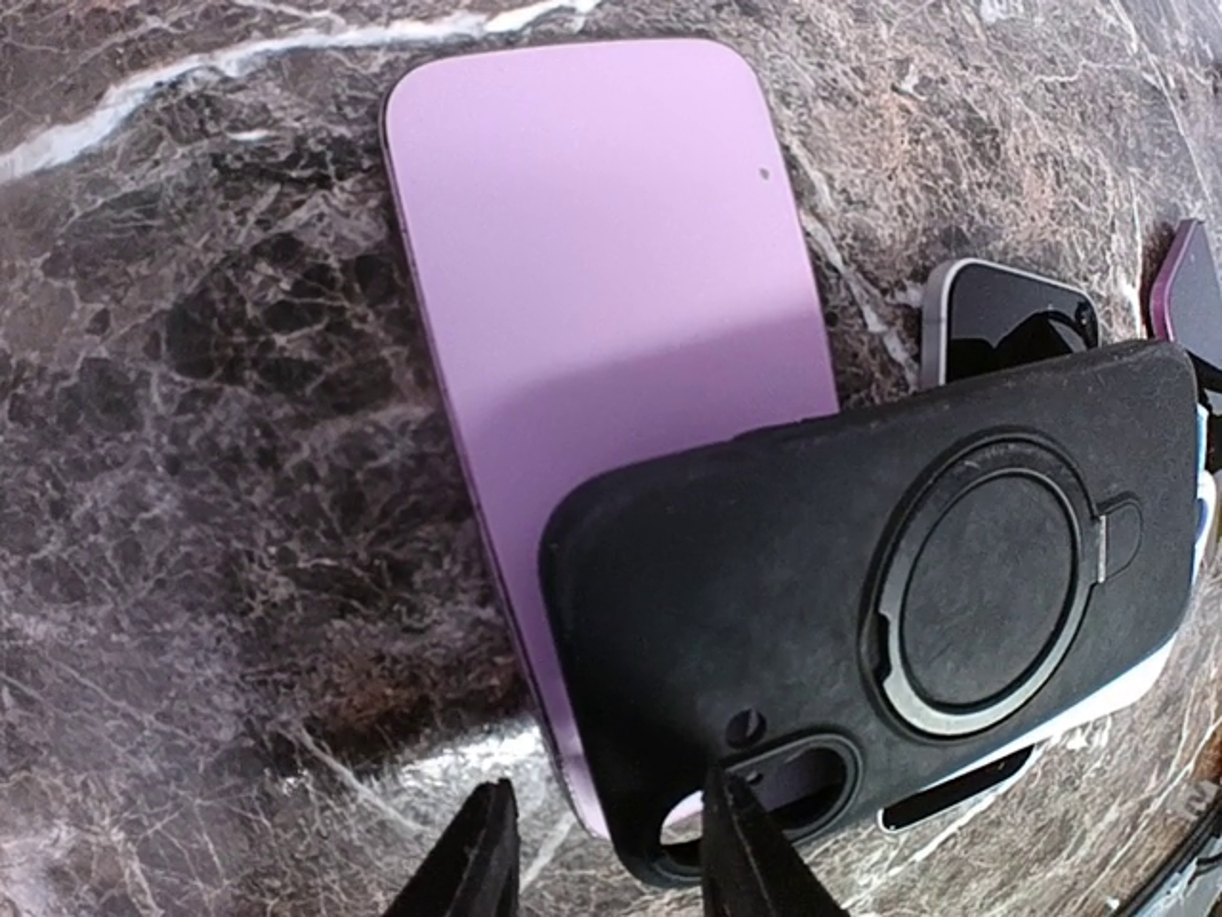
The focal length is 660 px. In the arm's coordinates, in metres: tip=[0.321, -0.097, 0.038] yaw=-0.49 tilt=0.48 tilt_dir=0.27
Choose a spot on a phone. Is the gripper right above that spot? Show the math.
Phone: pixel (990, 316)
Spot straight below the gripper: (611, 809)
Error right in the image ~ 0.100 m
Error up in the image ~ 0.080 m
Image right, in the arm's axes = (cos(yaw), sin(yaw)) = (cos(-0.49), sin(-0.49)) = (0.882, -0.471)
Image up, in the arm's axes = (-sin(yaw), cos(yaw)) = (0.471, 0.882)
Move = error right * image right + error up * image up = 0.100 * (0.882, -0.471) + 0.080 * (0.471, 0.882) = (0.126, 0.023) m
New position = tip + move = (0.321, -0.097) + (0.126, 0.023) = (0.447, -0.074) m
Distance to move = sqrt(0.126**2 + 0.023**2) = 0.128 m
Lined up (within 0.02 m)? 0.128 >= 0.02, so no
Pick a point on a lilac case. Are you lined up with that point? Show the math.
Lilac case: pixel (596, 195)
Spot straight below the gripper: (611, 809)
Error right in the image ~ 0.006 m (measured in the arm's xy plane; from this camera angle, the point appears left of the landing spot)
Error up in the image ~ 0.095 m
Image right, in the arm's axes = (cos(yaw), sin(yaw)) = (cos(-0.49), sin(-0.49)) = (0.882, -0.471)
Image up, in the arm's axes = (-sin(yaw), cos(yaw)) = (0.471, 0.882)
Move = error right * image right + error up * image up = 0.006 * (0.882, -0.471) + 0.095 * (0.471, 0.882) = (0.050, 0.081) m
New position = tip + move = (0.321, -0.097) + (0.050, 0.081) = (0.371, -0.016) m
Distance to move = sqrt(0.050**2 + 0.081**2) = 0.095 m
Lined up (within 0.02 m)? 0.095 >= 0.02, so no
